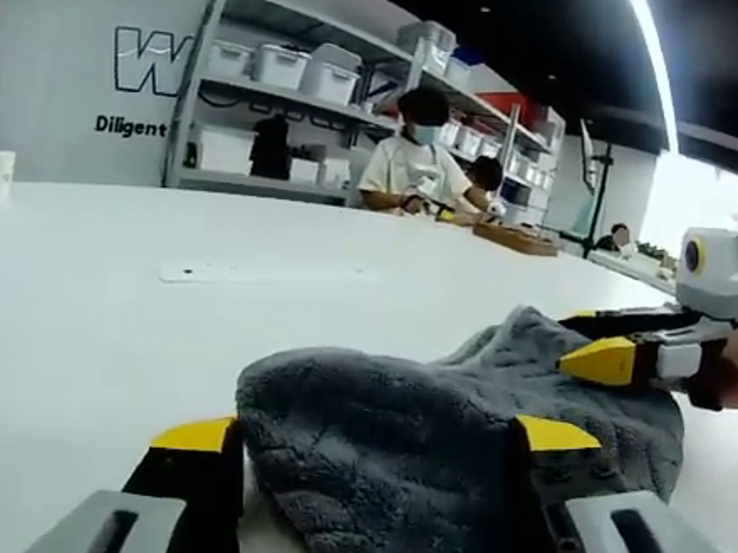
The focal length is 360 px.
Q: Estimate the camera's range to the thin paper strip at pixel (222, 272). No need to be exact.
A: approximately 1 ft
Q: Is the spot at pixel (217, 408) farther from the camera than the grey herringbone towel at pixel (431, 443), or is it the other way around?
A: the spot at pixel (217, 408)
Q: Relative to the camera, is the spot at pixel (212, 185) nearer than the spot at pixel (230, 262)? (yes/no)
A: no
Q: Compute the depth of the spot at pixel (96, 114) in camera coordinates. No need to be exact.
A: approximately 5 ft
